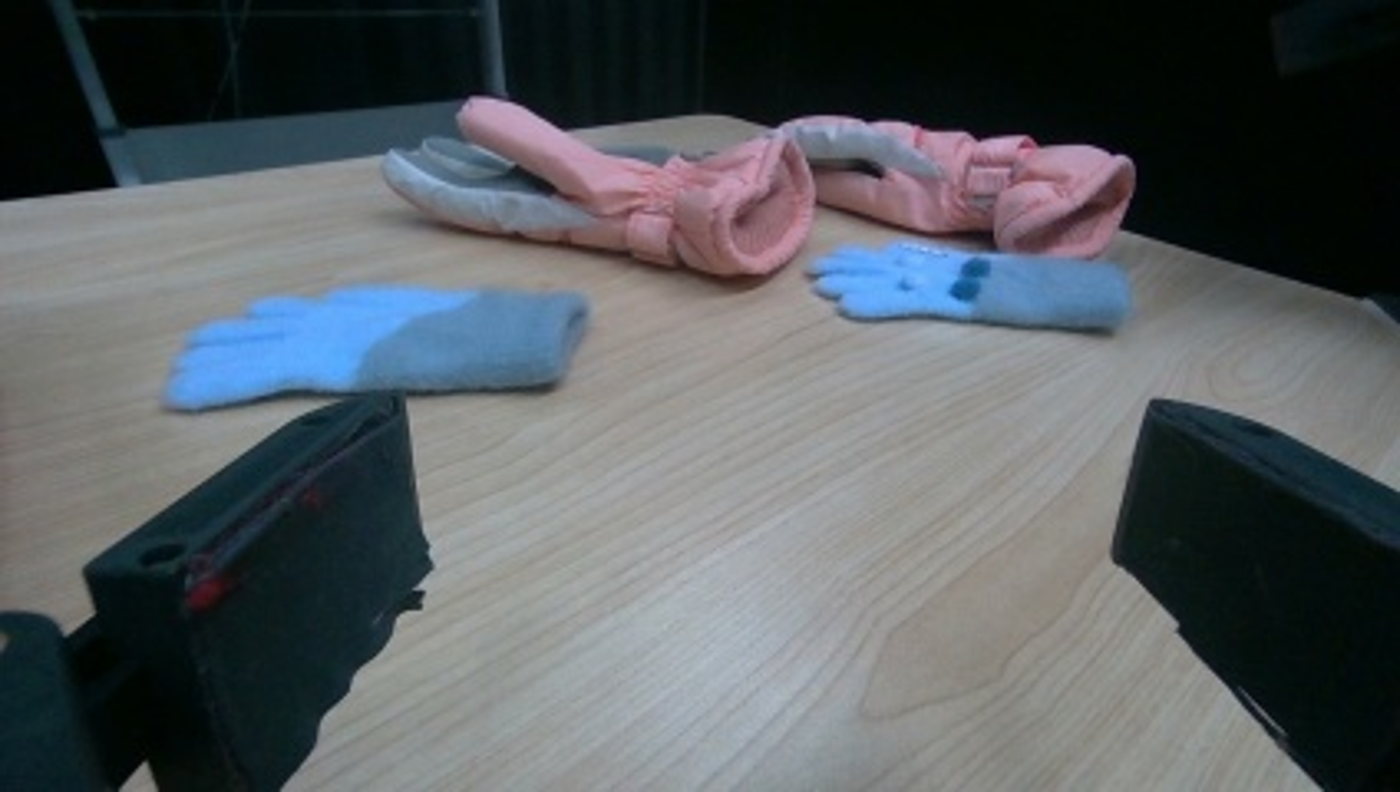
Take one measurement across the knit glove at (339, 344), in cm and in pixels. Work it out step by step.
Real size ≈ 13.6 cm
Endpoints: (180, 355), (582, 329)
Size in the image = √((582 − 180)² + (355 − 329)²) = 403 px
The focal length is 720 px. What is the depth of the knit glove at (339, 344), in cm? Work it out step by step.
Depth = focal length × real size / size in the image = 720 × 13.6 / 403 = 24.3 cm
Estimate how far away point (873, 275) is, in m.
0.325
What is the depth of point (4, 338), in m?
0.255
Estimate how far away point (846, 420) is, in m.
0.237
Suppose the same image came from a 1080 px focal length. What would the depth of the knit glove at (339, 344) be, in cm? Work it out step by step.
Depth = focal length × real size / size in the image = 1080 × 13.6 / 403 = 36.4 cm
